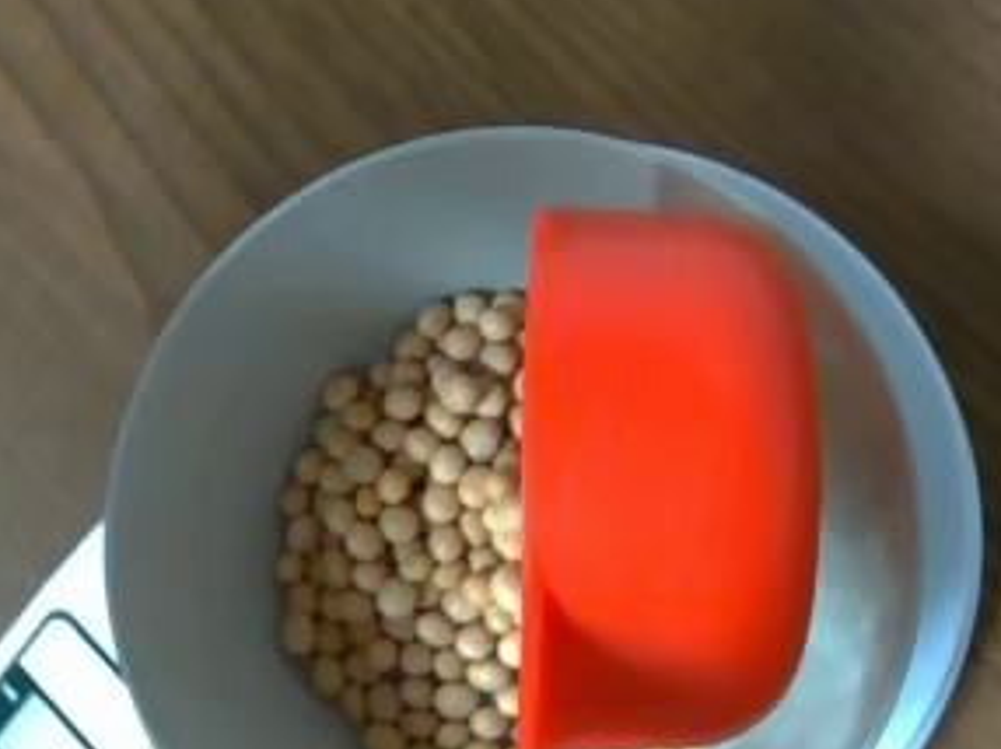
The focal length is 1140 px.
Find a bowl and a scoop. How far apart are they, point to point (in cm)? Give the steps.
Bowl: pixel (404, 229), depth: about 18.1 cm
Scoop: pixel (670, 351), depth: about 10.7 cm
Gap across the image: about 4.5 cm
Depth gap = 18.1 - 10.7 = 7.4 cm
Total distance = sqrt(gap across the image^2 + depth gap^2) = sqrt(4.5^2 + 7.4^2) = 8.7 cm
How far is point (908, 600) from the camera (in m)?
0.15
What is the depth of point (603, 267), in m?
0.11
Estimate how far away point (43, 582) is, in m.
0.27
